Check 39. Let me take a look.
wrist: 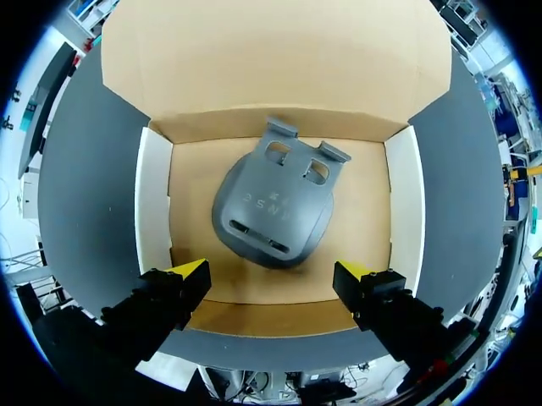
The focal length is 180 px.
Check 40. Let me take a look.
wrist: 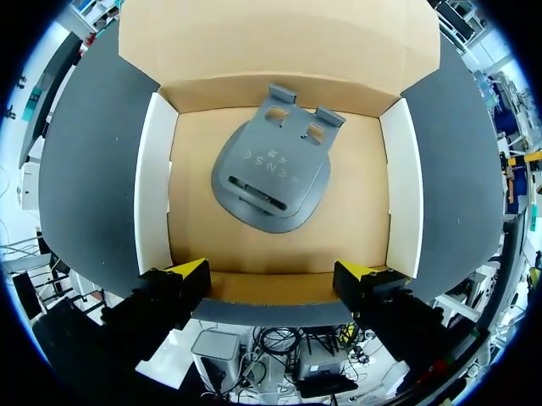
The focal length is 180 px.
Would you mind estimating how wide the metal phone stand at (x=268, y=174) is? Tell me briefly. Just about 7.9 centimetres.
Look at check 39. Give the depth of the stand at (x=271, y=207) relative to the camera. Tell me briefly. 10.7 centimetres.
